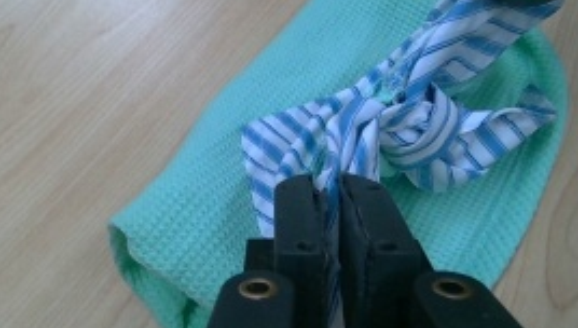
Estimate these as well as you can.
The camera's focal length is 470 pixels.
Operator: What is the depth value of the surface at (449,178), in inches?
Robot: Approx. 5.8 in.
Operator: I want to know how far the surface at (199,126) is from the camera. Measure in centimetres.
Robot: Approx. 19.2 cm.
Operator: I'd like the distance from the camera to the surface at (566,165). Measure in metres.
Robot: Approx. 0.176 m.
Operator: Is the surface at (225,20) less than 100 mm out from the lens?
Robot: No.
